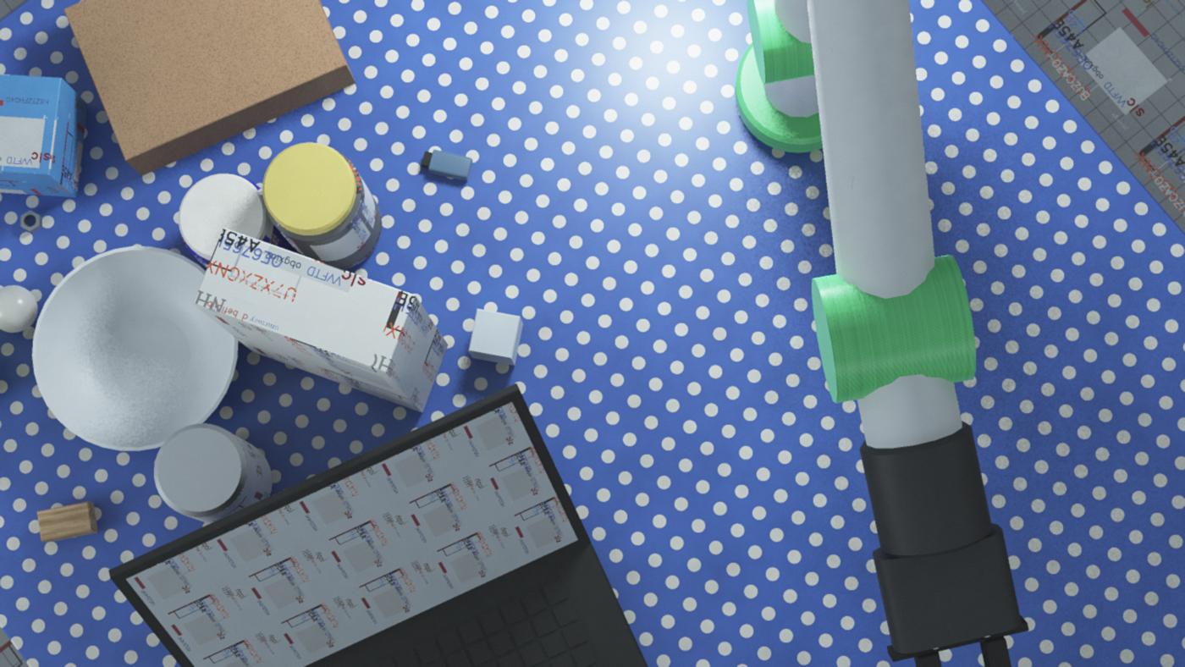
Where along the depth axis is the block at 495,337, counting from the camera? Use m. A rough figure will do. Just the number.
1.7
please estimate depth for the bowl at 131,350
Use m. A rough figure will do. Just the number.
1.7
Could a parallel gripper set to 0.08 m close around the block at 495,337? Yes or no?
Yes
